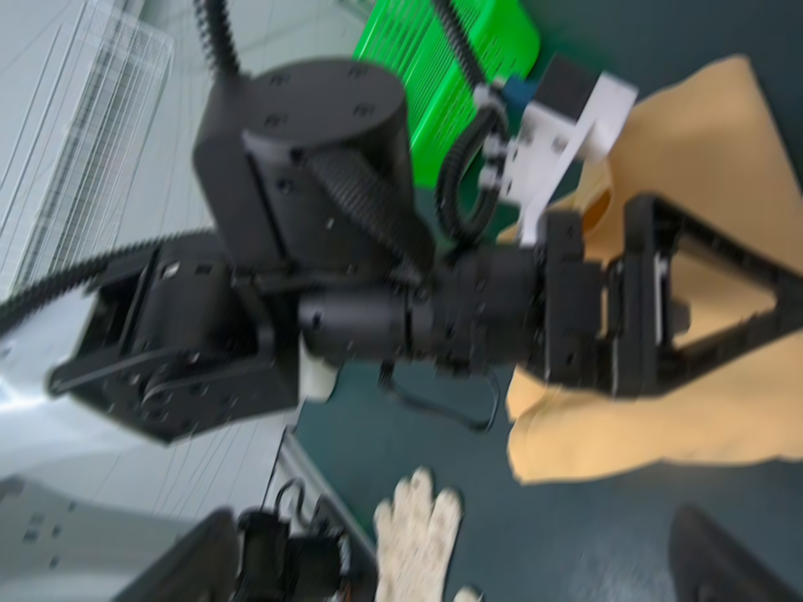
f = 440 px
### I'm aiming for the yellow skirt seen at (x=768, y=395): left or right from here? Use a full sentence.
With respect to the fingers, the yellow skirt seen at (x=768, y=395) is located on the right.

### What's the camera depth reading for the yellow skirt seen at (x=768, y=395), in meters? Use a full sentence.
The range from the camera to the yellow skirt seen at (x=768, y=395) is 0.216 m.

